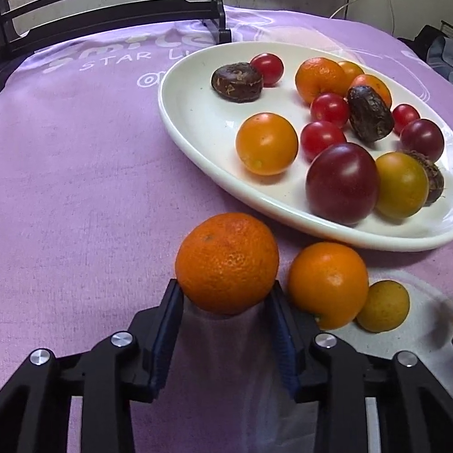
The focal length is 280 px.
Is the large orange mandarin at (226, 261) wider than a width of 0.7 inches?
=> Yes.
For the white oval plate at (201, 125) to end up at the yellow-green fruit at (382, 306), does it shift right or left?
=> right
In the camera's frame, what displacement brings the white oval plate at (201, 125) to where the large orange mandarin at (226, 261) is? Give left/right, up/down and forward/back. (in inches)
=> 0.7 to the right, 3.2 down, 3.4 back
